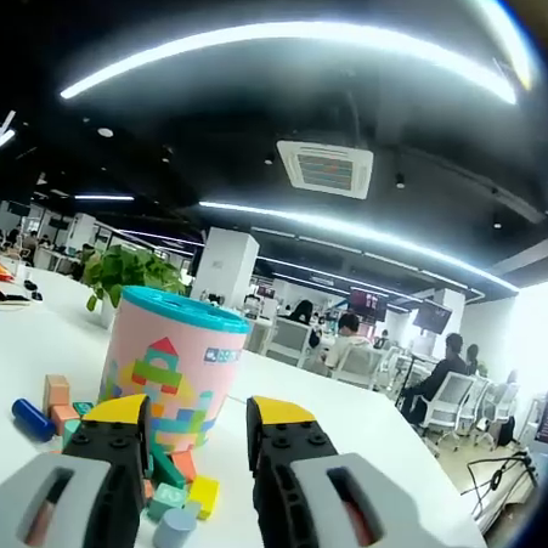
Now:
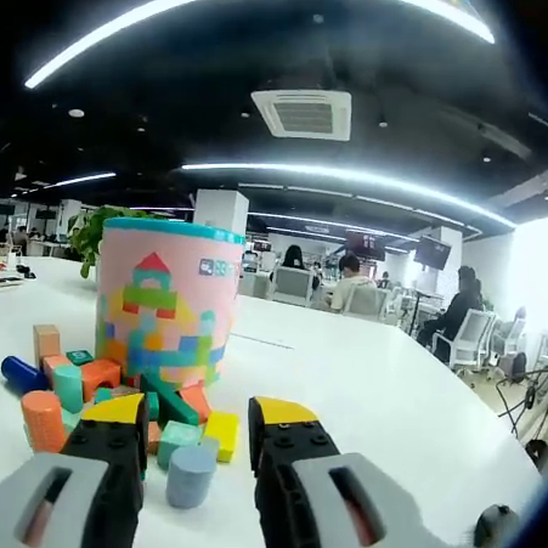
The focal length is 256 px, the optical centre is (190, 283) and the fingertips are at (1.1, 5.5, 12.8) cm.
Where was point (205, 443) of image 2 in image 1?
[189, 506]
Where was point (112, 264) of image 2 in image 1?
[126, 335]
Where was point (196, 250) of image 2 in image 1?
[204, 340]
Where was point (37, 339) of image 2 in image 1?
[48, 388]
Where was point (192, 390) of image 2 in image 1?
[182, 455]
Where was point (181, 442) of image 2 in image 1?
[169, 503]
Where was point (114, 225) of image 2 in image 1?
[133, 300]
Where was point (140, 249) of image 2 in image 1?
[154, 332]
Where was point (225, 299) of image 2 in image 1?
[223, 382]
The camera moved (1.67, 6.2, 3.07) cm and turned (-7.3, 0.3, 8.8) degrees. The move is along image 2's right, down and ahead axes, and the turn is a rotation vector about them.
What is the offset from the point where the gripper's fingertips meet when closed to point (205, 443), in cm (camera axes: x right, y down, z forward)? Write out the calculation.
In image 1: (189, 506)
Lens distortion: too large to triangulate
Depth by eye ≈ 17.1 cm
Right of the camera ≈ 1.2 cm
Down from the camera ≈ 12.5 cm
From the fingertips = (right, down, depth) − fingertips = (1.2, 12.5, 17.1) − (1.1, 5.5, 12.8) = (0.1, 7.0, 4.3) cm
Would closing now pinch that exact spot? no
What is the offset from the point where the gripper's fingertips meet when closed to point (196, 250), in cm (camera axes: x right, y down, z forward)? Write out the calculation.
In image 1: (204, 340)
Lens distortion: small
Corrected for the turn = (204, 340) rotated by (7.3, -0.3, -8.8) degrees = (208, 304)
Parallax in y = 304 − 250 = 54 px
Pixels from centre = 304 − 283 = 21 px
Depth = (focal length × move down − pixels from centre × move ahead) / parallax = (256 × 6.2 − 21 × 3.07) / 54 = (1587.2 − 64.47) / 54 = 1522.73 / 54 = 28.2 cm
Right of the camera = (x − centre x) × depth / focal length = (196 − 190) × 28.2 / 256 = 0.7 cm
Down from the camera = (y − centre y) × depth / focal length = (250 − 283) × 28.2 / 256 = -3.6 cm
From the fingertips = (right, down, depth) − fingertips = (0.7, -3.6, 28.2) − (1.1, 5.5, 12.8) = (-0.4, -9.1, 15.4) cm
Would closing now pinch that exact spot? no
